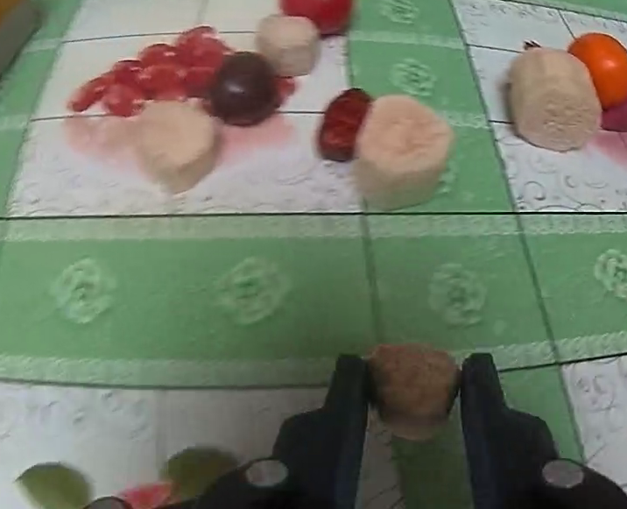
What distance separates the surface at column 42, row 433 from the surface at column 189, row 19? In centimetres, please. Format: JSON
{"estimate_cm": 18.6}

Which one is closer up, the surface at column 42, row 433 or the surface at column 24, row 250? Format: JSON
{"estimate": "surface at column 42, row 433"}

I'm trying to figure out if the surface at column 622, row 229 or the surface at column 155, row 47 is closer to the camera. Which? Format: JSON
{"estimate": "surface at column 622, row 229"}

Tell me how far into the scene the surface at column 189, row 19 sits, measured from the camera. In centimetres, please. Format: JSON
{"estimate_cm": 23.2}

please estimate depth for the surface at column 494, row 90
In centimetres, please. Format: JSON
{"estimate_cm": 22.2}

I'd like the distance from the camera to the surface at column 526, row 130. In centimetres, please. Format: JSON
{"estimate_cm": 20.3}

